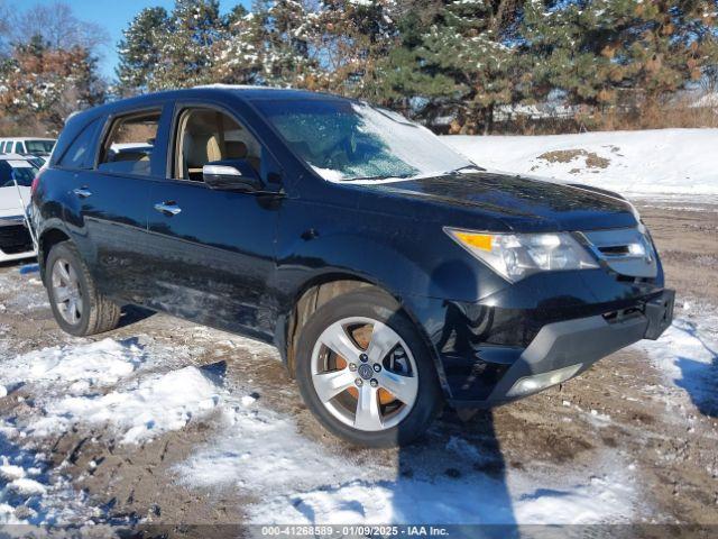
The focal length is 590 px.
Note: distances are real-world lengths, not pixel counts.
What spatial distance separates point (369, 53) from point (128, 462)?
2885 centimetres

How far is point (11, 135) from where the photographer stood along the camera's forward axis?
39.6 meters

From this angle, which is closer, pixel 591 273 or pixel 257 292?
pixel 591 273

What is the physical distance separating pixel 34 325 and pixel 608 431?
184 inches

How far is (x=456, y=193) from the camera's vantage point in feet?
9.95

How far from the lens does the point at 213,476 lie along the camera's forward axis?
2783 millimetres

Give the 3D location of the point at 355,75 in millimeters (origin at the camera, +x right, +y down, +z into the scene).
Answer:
(-197, -9728, 29750)

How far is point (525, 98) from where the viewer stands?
24.9 meters

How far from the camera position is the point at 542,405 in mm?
3461

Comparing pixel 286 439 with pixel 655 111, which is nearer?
pixel 286 439

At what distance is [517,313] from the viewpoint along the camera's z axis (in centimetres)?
253

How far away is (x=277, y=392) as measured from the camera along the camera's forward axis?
3.68 metres

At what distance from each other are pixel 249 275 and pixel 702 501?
2427mm

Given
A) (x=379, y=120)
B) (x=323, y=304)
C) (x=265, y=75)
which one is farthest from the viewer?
(x=265, y=75)

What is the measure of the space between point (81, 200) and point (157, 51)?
4466cm

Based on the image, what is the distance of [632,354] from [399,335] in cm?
231

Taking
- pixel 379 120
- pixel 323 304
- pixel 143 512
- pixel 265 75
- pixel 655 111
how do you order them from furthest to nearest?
pixel 265 75
pixel 655 111
pixel 379 120
pixel 323 304
pixel 143 512

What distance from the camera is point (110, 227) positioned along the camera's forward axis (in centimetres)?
415

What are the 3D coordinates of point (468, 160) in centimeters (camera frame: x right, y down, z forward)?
(82, -82, 446)

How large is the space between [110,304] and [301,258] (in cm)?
238

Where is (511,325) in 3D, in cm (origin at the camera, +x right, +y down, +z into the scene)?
(65, 24, 254)

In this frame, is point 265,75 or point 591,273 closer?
point 591,273

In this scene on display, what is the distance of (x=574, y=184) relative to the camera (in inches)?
149
